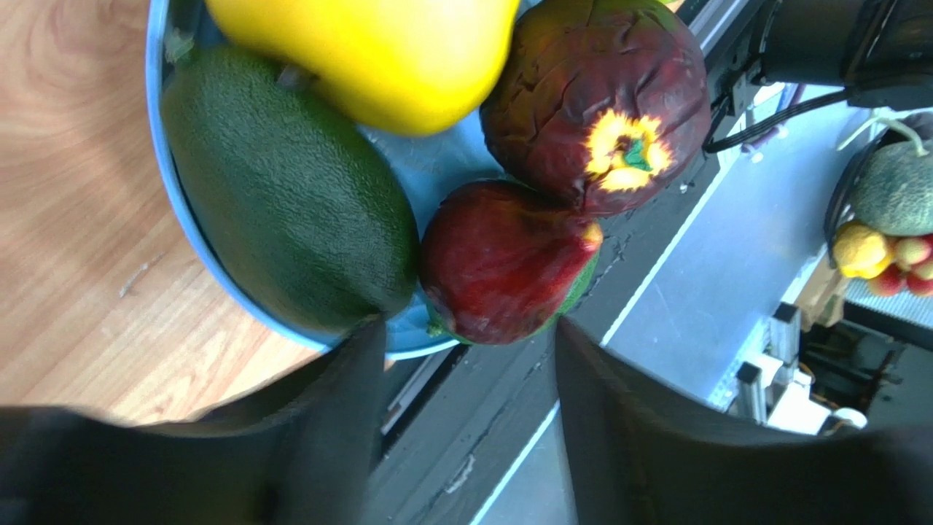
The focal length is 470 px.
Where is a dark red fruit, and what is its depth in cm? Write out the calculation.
Position in the image: (510, 246)
Edge pixels: (464, 338), (535, 192)
Size in pixels = √((535 − 464)² + (338 − 192)²) = 162 px
Real size ≈ 4.9 cm
Distance = focal length × real size ÷ size in pixels = 470 × 4.9 ÷ 162 = 14.2 cm
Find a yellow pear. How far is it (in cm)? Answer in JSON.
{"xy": [403, 57], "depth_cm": 10.3}
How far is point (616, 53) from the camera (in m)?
0.12
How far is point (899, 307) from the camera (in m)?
3.22
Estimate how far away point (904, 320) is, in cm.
319.6
